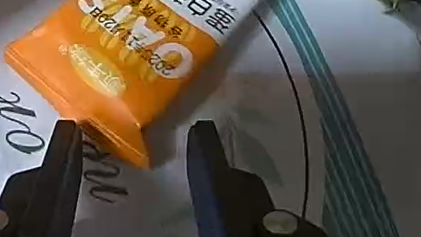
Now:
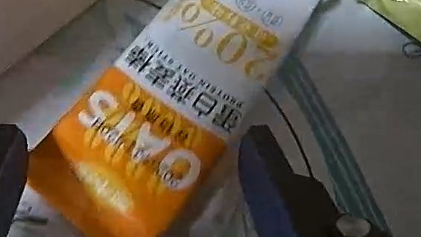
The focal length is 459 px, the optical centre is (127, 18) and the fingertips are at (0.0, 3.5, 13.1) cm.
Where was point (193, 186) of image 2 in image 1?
[185, 78]
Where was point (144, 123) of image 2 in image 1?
[141, 16]
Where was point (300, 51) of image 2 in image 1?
out of view
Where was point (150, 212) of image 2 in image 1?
[141, 99]
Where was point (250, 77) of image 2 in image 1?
out of view
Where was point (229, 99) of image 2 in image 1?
[223, 4]
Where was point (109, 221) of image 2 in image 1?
[99, 105]
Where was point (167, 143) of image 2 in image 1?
[161, 36]
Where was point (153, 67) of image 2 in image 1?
out of view
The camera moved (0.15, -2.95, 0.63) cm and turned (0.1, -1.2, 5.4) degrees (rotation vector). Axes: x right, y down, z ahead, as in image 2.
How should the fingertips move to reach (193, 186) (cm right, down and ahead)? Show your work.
Same point in image 1: (185, 78)
Lens distortion: too large to triangulate
Depth ≈ 11.8 cm
Right of the camera ≈ 1.8 cm
Down from the camera ≈ 4.6 cm
Offset = (right, down, depth) - fingertips = (1.8, 4.6, 11.8) - (0.0, 3.5, 13.1) = (1.8, 1.1, -1.3) cm
Between the fingers? yes
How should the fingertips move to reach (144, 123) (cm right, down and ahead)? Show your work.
Same point in image 1: (141, 16)
Lens distortion: small
With the camera's turn undone = (141, 16) rotated by (-0.1, 1.2, -5.4) degrees = (150, 15)
Disparity in y = 15 - 123 = -108 px
Pixels from centre = 15 - 18 = -3 px
Depth = (focal length × move down - pixels from centre × move ahead) / disparity = (459 × (-2.95) - (-3) × 0.63) / (-108) = (-1354.05 - (-1.89)) / (-108) = -1352.16 / (-108) = 12.5 cm
Right of the camera = (x - centre x) × depth / focal length = (144 - 127) × 12.5 / 459 = 0.5 cm
Down from the camera = (y - centre y) × depth / focal length = (123 - 18) × 12.5 / 459 = 2.9 cm
Offset = (right, down, depth) - fingertips = (0.5, 2.9, 12.5) - (0.0, 3.5, 13.1) = (0.5, -0.6, -0.6) cm
Between the fingers? yes
